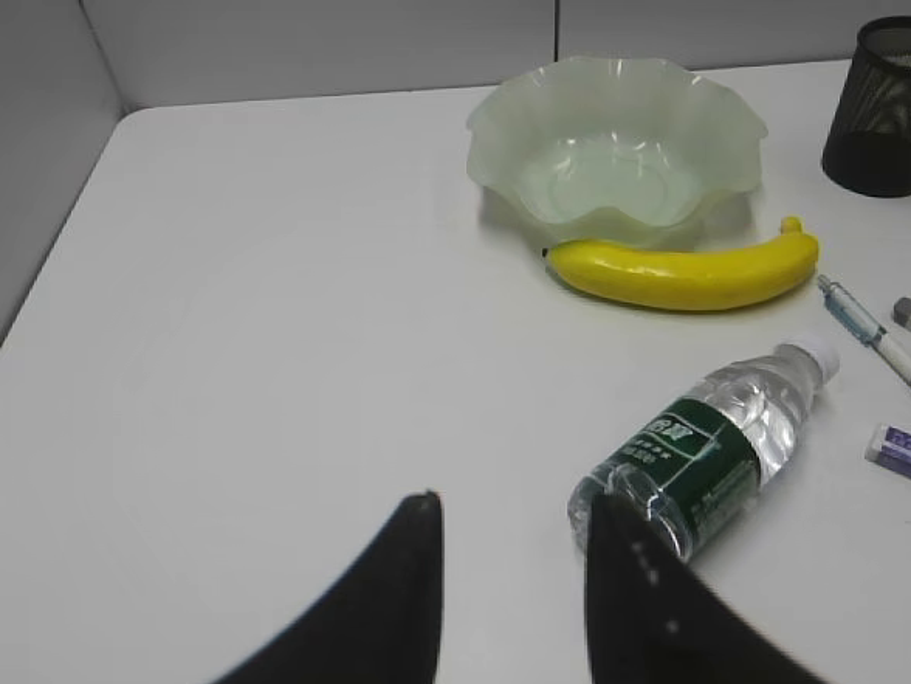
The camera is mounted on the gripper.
Suppose the frame were flipped horizontally; would the blue-and-white eraser then be rightward of the bottle near [704, 456]?
[A] no [B] yes
[A]
Calling sorted(objects, key=lambda o: o.y) on pixel coordinates with y pointing down, which is first, the blue-and-white eraser or the white cap near [811, 342]?
[A] the blue-and-white eraser [B] the white cap
[B]
If I flick the white cap near [811, 342] sideways toward whichever left-or-right border of the image is farthest, does it go right or left?
[A] left [B] right
[A]
After a quarter turn clockwise of the image, which of the bottle near [704, 456] or the white cap near [811, 342] lies closer to the left edge?
[A] the bottle [B] the white cap
[A]
Someone meant to say 'the right one' of the blue-and-white eraser and the bottle near [704, 456], as the camera sees them, but said 'the left one' by mistake. Which did they intend, the blue-and-white eraser or the bottle near [704, 456]?
[A] the blue-and-white eraser [B] the bottle
[A]
If the gripper must move toward the white cap near [811, 342], should it shift left or right in this view?
[A] right [B] left
[A]
